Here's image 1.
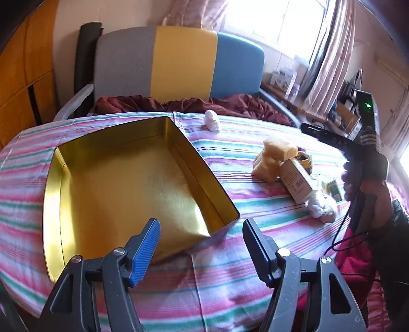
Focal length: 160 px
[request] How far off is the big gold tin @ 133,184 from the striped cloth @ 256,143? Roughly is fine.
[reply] 35 centimetres
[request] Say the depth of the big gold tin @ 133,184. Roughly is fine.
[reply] 26 centimetres
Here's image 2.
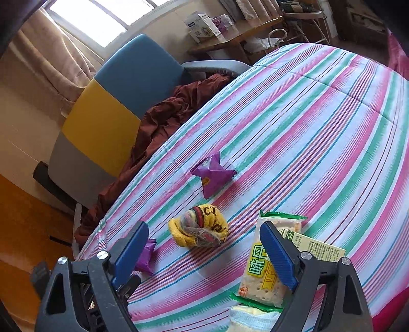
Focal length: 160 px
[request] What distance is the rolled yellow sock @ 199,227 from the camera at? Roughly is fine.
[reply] 17 centimetres
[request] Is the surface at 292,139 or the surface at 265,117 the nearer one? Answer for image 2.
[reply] the surface at 292,139
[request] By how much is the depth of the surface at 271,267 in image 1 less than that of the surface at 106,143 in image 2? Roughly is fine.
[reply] 69 centimetres
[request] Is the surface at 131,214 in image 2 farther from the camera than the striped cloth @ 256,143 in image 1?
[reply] no
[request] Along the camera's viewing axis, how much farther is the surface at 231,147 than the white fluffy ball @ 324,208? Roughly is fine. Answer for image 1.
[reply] 11 centimetres
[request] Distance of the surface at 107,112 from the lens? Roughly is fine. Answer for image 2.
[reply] 67 centimetres
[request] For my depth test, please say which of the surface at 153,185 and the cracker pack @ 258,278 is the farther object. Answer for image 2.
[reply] the surface at 153,185
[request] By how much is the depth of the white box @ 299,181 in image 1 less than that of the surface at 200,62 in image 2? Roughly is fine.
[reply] 31 centimetres
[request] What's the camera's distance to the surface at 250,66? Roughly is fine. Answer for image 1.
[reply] 83 centimetres
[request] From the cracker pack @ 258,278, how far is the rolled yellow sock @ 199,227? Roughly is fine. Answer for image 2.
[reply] 8 centimetres
